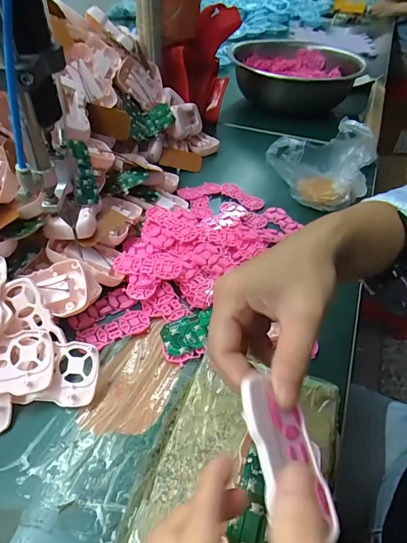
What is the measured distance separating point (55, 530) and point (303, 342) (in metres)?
0.22

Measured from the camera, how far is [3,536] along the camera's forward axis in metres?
0.25

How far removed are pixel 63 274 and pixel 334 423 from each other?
0.28 m

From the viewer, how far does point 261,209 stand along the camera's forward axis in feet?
1.85

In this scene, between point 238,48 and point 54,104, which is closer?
point 54,104

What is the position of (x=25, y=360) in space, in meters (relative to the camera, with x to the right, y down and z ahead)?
(-0.156, 0.078, 0.324)

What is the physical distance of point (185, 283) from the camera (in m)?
0.42

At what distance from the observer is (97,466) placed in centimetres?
28.9

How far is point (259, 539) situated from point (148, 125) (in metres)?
0.55

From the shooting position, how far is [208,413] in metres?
0.30

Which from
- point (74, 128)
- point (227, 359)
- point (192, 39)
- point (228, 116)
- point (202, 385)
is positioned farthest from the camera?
point (228, 116)

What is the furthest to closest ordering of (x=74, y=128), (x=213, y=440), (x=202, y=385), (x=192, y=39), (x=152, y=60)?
(x=192, y=39) > (x=152, y=60) > (x=74, y=128) > (x=202, y=385) > (x=213, y=440)

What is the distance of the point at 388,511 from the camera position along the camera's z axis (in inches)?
12.50

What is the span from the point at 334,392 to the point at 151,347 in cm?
17.7

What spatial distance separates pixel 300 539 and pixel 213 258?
32.6cm

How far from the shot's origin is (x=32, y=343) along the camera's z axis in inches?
13.13

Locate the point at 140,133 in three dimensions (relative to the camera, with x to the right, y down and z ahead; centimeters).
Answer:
(-9.7, -21.5, 57.0)

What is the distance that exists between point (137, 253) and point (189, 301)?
88mm

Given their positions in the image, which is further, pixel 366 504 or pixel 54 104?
pixel 366 504

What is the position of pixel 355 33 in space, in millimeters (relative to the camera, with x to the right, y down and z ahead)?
(640, -1000, 1545)

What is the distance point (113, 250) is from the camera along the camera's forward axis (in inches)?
17.30

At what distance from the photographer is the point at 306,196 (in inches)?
21.58

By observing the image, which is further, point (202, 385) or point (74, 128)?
point (74, 128)
